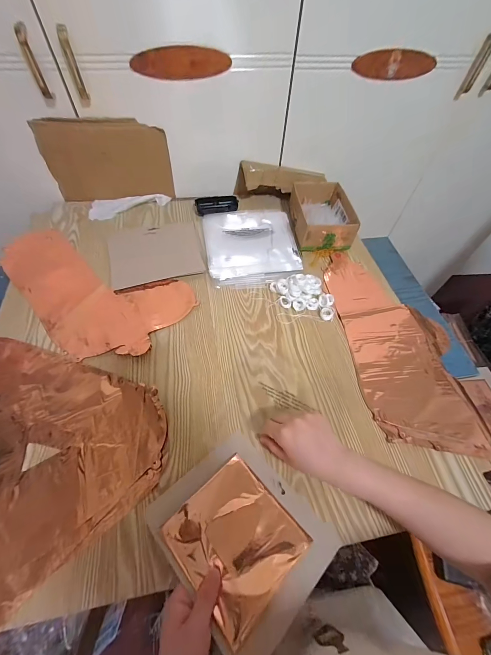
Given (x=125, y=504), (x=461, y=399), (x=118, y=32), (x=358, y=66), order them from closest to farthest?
(x=125, y=504) → (x=461, y=399) → (x=118, y=32) → (x=358, y=66)

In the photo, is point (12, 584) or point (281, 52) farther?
point (281, 52)

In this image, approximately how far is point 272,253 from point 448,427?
1.536 ft

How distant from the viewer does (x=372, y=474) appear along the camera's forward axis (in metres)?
0.341

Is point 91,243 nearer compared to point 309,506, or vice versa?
point 309,506

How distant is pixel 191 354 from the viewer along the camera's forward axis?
0.499m

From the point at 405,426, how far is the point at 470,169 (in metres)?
1.198

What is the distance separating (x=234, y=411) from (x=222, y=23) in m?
0.774

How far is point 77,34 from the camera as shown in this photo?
0.520 m

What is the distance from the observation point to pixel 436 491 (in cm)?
33.3

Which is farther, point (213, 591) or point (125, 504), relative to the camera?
point (125, 504)

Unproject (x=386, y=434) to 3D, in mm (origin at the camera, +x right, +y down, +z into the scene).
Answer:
(222, 167, 435)

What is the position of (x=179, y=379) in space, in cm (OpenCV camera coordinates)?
(-11.4, 8.8, 47.2)

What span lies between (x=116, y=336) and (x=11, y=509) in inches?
10.78

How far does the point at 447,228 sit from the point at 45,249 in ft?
5.037

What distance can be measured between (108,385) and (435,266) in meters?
1.525

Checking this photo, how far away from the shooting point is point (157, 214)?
0.721m

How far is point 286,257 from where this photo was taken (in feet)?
2.036

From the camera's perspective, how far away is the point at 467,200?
3.774 feet

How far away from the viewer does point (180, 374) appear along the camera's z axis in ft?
1.563

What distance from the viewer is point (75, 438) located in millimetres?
409

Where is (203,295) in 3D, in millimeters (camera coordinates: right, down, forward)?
(-87, -67, 572)

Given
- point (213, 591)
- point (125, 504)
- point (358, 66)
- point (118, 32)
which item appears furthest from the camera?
point (358, 66)
